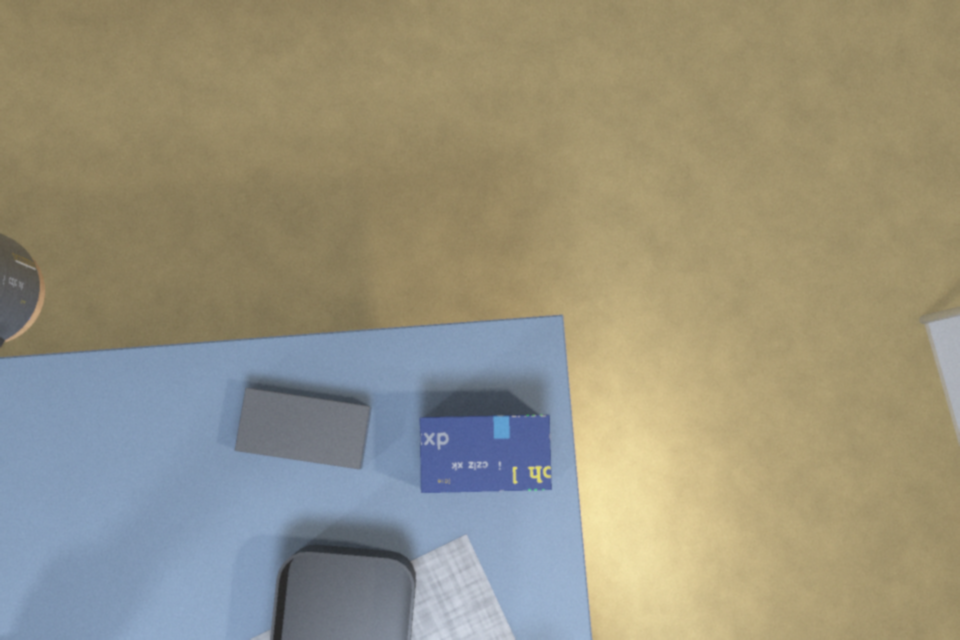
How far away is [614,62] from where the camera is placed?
1.846 metres

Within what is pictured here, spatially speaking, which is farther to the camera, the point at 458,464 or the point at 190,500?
the point at 190,500

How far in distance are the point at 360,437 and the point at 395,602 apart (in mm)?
158

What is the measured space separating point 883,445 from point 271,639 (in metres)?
1.257

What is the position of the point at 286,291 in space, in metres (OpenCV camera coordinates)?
(-0.334, -0.049, 1.778)

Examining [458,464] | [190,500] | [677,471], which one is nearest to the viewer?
[458,464]

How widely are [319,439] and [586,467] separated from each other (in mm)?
892

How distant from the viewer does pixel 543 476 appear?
90.4 centimetres

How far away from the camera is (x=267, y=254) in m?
1.784

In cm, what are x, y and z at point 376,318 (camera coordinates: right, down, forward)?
(-17.9, -0.3, 177.9)

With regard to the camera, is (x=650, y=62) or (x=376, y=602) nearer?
(x=376, y=602)

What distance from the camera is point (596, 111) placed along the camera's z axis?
183.5 centimetres

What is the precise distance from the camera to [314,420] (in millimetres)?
949

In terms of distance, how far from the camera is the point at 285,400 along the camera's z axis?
3.117 feet

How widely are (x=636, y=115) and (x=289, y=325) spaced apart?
715 mm

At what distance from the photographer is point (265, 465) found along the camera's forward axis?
0.972 m

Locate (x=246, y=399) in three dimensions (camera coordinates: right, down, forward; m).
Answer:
(-0.215, 0.073, 0.949)

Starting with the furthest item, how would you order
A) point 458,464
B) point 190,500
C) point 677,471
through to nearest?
point 677,471
point 190,500
point 458,464

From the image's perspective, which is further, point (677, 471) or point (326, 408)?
point (677, 471)

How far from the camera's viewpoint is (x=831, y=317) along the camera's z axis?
1.810 meters

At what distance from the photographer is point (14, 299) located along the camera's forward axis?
27.16 inches

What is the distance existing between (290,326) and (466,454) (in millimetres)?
929

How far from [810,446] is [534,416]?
102.7cm
